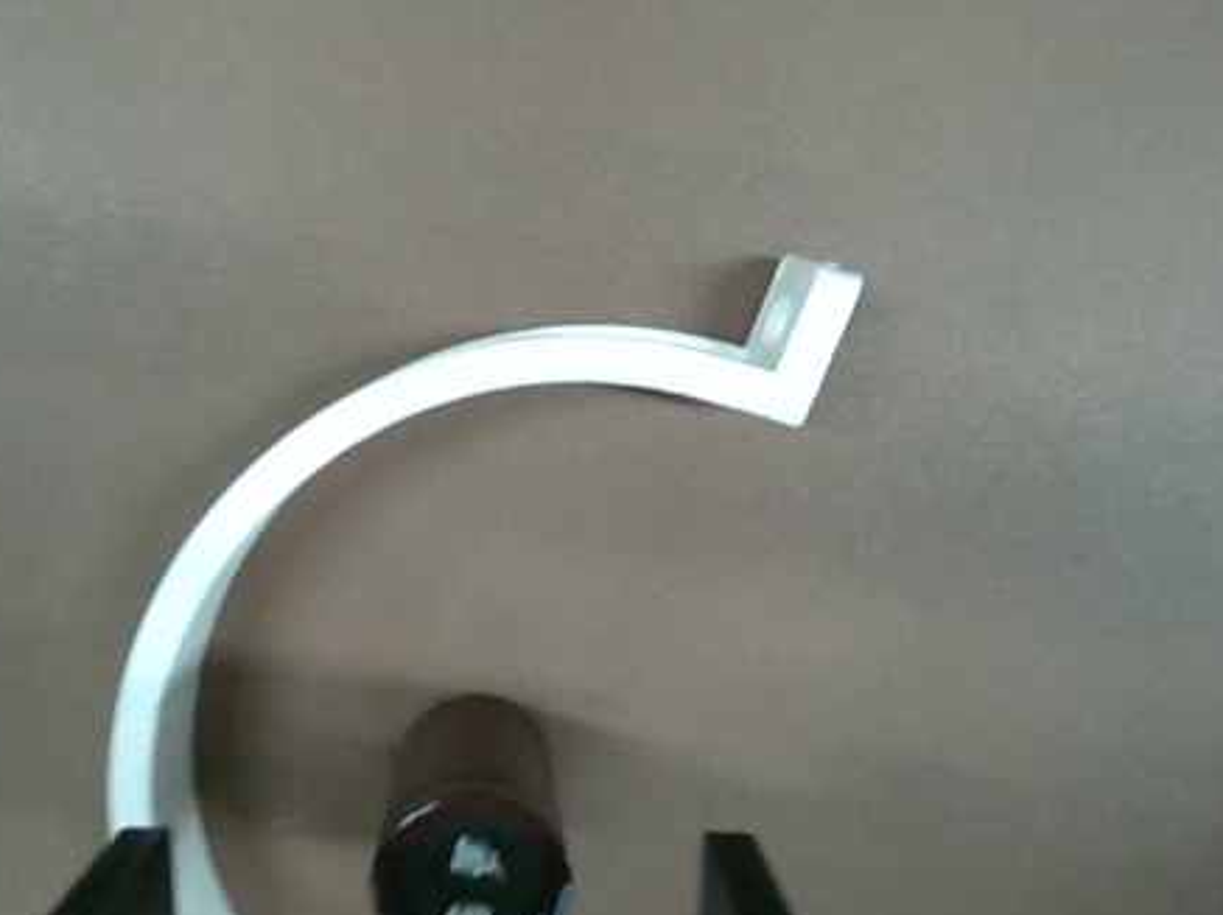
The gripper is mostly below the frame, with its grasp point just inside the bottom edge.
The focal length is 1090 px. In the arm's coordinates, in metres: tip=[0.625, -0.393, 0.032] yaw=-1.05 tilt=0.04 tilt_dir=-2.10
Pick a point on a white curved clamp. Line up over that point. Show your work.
White curved clamp: at (334, 446)
Spot straight below the gripper: (436, 908)
Offset right in the picture: about -0.014 m
Offset up in the picture: about 0.070 m
Picture right, in the arm's axes = (cos(yaw), sin(yaw)) = (cos(-1.05), sin(-1.05)) = (0.498, -0.867)
Picture up, in the arm's axes = (-sin(yaw), cos(yaw)) = (0.867, 0.498)
Move = offset right * picture right + offset up * picture up = -0.014 * (0.498, -0.867) + 0.070 * (0.867, 0.498) = (0.054, 0.047) m
Goal = tip + move = (0.625, -0.393) + (0.054, 0.047) = (0.679, -0.346) m
Length of the move = sqrt(0.054^2 + 0.047^2) = 0.072 m
Lined up before the move (within 0.02 m)? 0.072 >= 0.02, so no
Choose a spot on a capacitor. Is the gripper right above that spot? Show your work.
Capacitor: at (474, 846)
Spot straight below the gripper: (436, 908)
Offset right in the picture: about 0.006 m
Offset up in the picture: about 0.015 m
Picture right, in the arm's axes = (cos(yaw), sin(yaw)) = (cos(-1.05), sin(-1.05)) = (0.498, -0.867)
Picture up, in the arm's axes = (-sin(yaw), cos(yaw)) = (0.867, 0.498)
Move = offset right * picture right + offset up * picture up = 0.006 * (0.498, -0.867) + 0.015 * (0.867, 0.498) = (0.016, 0.002) m
Goal = tip + move = (0.625, -0.393) + (0.016, 0.002) = (0.641, -0.391) m
Length of the move = sqrt(0.016^2 + 0.002^2) = 0.016 m
Lined up (within 0.02 m)? 0.016 < 0.02, so yes
